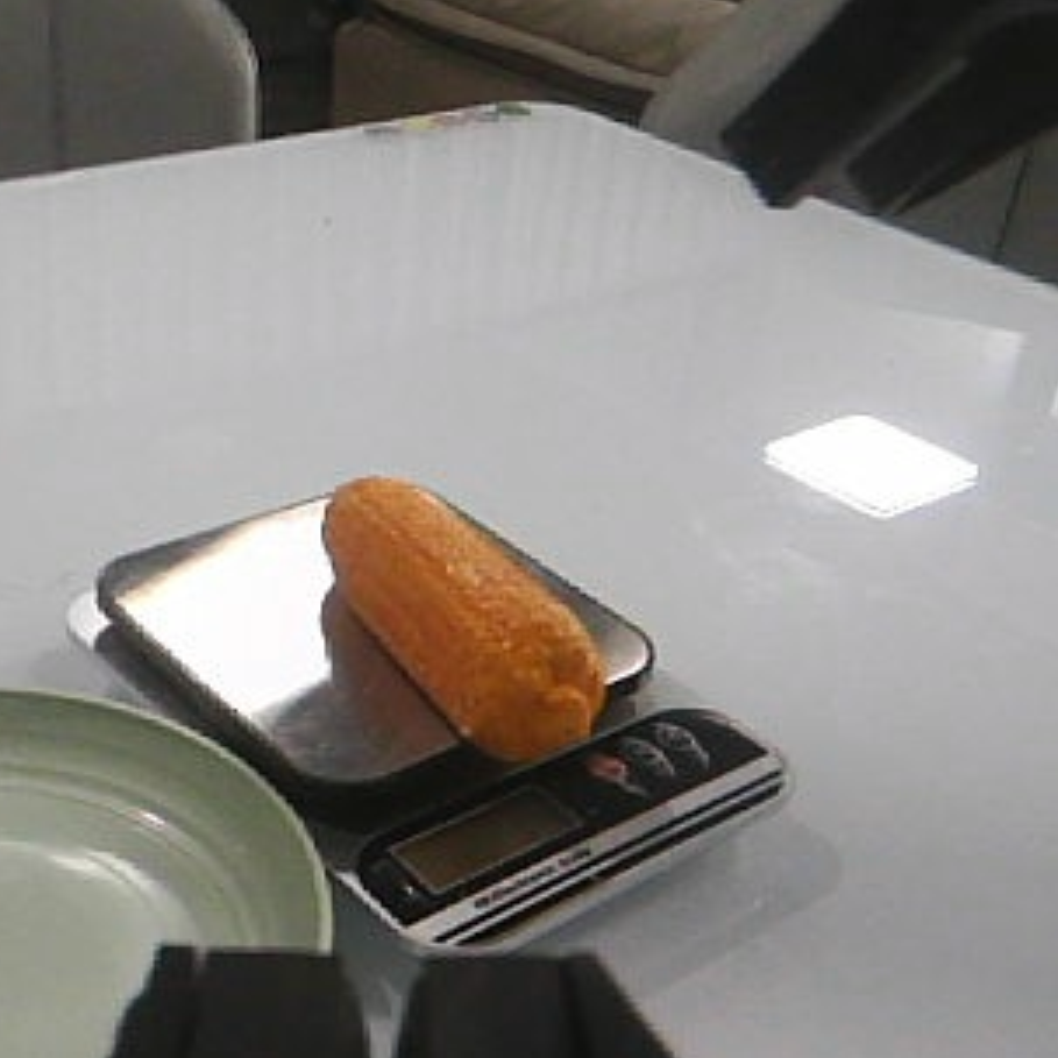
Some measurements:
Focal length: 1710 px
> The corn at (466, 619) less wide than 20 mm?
no
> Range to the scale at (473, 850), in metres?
approximately 0.471 m
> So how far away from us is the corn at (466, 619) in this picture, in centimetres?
approximately 47.6 cm
